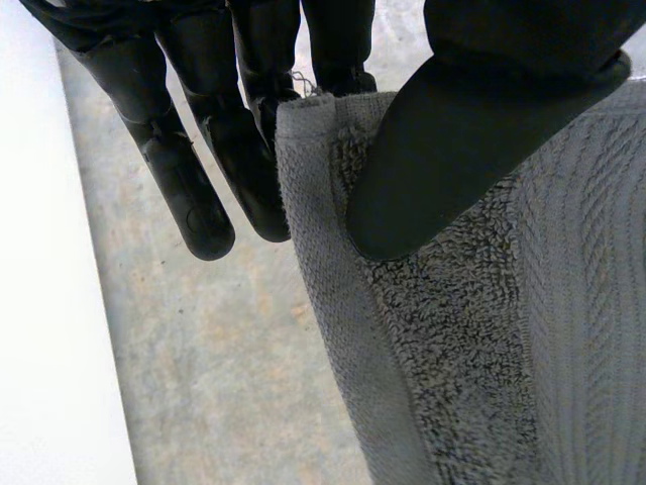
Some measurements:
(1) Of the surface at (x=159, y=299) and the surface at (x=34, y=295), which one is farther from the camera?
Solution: surface at (x=159, y=299)
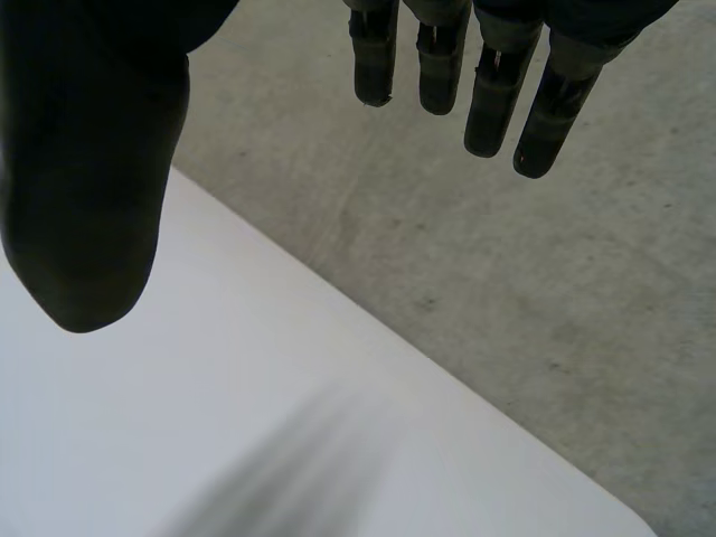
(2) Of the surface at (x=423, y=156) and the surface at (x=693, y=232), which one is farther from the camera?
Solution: surface at (x=423, y=156)
